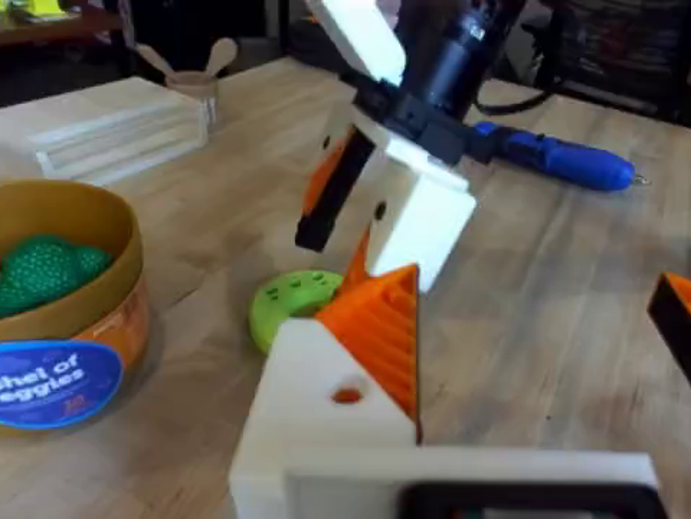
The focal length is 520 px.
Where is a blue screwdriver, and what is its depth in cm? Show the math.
Location: (586, 166)
Edges: (496, 144), (648, 182)
Apparent span = sqrt((648 - 496)^2 + (182 - 144)^2) = 157 px
Actual span ≈ 20.3 cm
Depth = focal length * actual span / apparent span = 520 * 20.3 / 157 = 67.2 cm
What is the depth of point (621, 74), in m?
1.68
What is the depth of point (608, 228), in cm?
57.3
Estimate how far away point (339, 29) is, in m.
0.24
